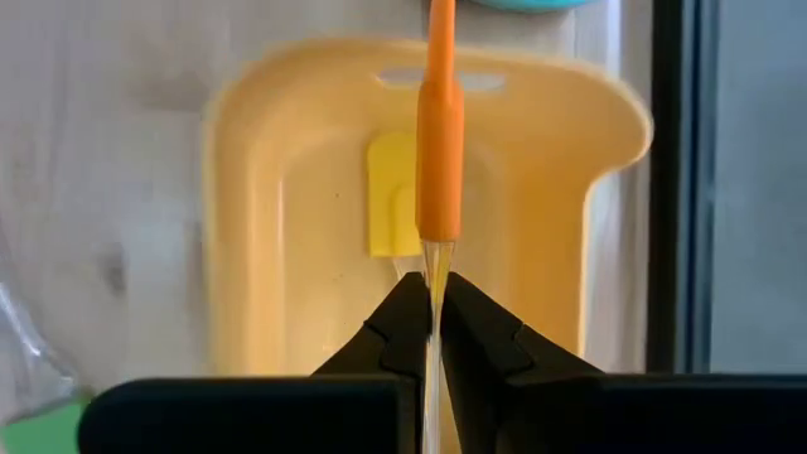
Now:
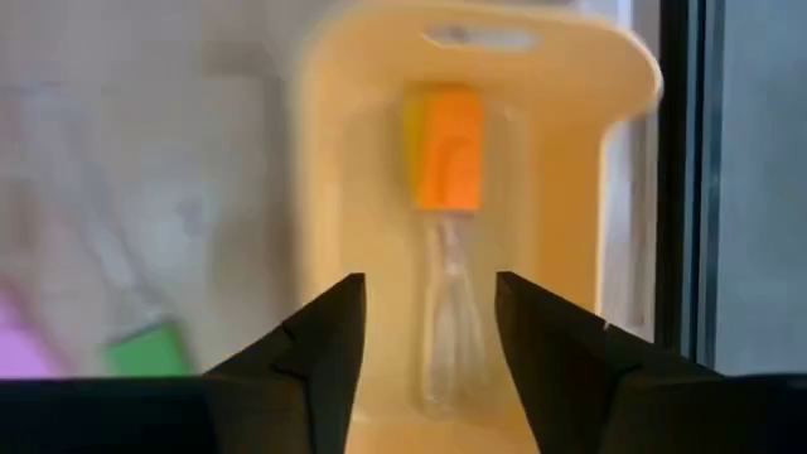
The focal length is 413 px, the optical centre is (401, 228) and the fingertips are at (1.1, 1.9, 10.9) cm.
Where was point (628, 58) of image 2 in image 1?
[616, 110]
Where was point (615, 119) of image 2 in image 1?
[602, 171]
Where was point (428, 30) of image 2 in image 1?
[378, 71]
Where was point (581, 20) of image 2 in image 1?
[562, 69]
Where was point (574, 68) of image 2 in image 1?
[556, 115]
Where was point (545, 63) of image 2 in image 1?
[522, 108]
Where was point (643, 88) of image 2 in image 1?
[633, 143]
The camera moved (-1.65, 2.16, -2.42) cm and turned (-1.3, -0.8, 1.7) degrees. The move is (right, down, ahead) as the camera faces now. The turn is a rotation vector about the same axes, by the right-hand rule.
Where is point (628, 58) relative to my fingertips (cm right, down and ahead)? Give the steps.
Match in image 1: (616, 110)
Lens distortion: small
Without the rotation = (616, 110) rotated by (1.3, 0.8, -1.7) degrees = (621, 92)
Disparity in y = 92 - 58 = 34 px
Pixels from centre = 92 - 228 = -136 px
Depth = (focal length · move down - pixels from centre · move ahead) / disparity = (413 · 2.16 - (-136) · (-2.42)) / 34 = (892.08 - 329.12) / 34 = 562.96 / 34 = 16.6 cm
Right of the camera ≈ 9.3 cm
Down from the camera ≈ -6.9 cm
From the fingertips = (right, down, depth) - fingertips = (9.3, -6.9, 16.6) - (1.1, 1.9, 10.9) = (8.2, -8.8, 5.7) cm
Between the fingers? no
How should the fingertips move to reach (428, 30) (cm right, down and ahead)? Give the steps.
Match in image 1: (378, 71)
Lens distortion: small
Without the rotation = (378, 71) rotated by (1.3, 0.8, -1.7) degrees = (379, 61)
Disparity in x = 379 - 428 = -49 px
Pixels from centre = 379 - 401 = -22 px
Depth = (focal length · move right - pixels from centre · move ahead) / disparity = (413 · (-1.65) - (-22) · (-2.42)) / (-49) = (-681.45 - 53.24) / (-49) = -734.69 / (-49) = 15.0 cm
Right of the camera = (x - centre x) · depth / focal length = (428 - 401) · 15.0 / 413 = 1.0 cm
Down from the camera = (y - centre y) · depth / focal length = (30 - 228) · 15.0 / 413 = -7.2 cm
From the fingertips = (right, down, depth) - fingertips = (1.0, -7.2, 15.0) - (1.1, 1.9, 10.9) = (-0.1, -9.1, 4.1) cm
Between the fingers? no
